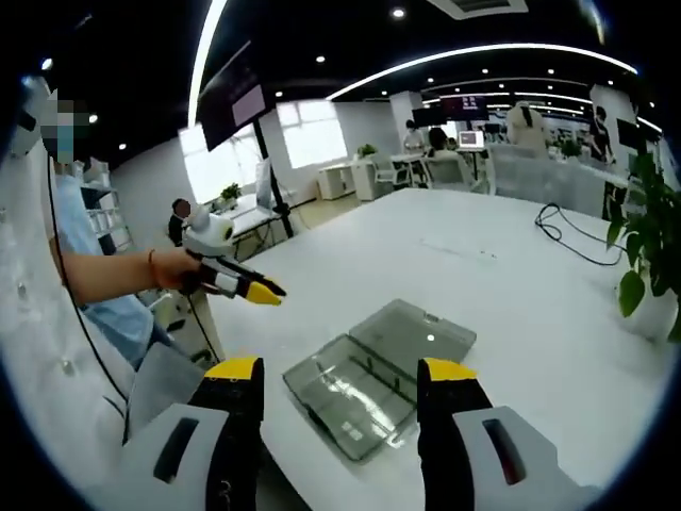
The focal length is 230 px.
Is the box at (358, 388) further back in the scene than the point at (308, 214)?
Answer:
no
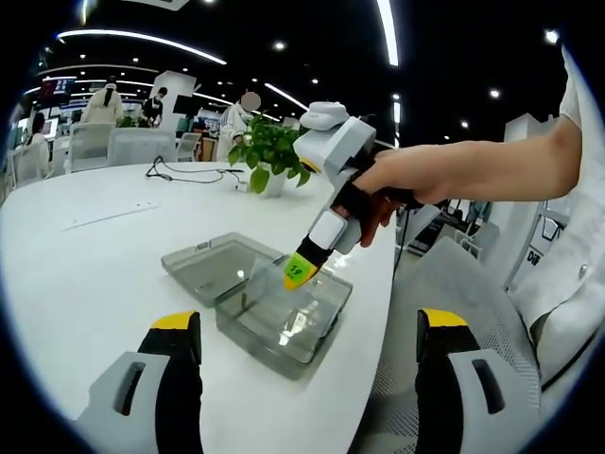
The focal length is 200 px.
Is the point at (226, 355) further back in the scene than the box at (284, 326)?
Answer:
no
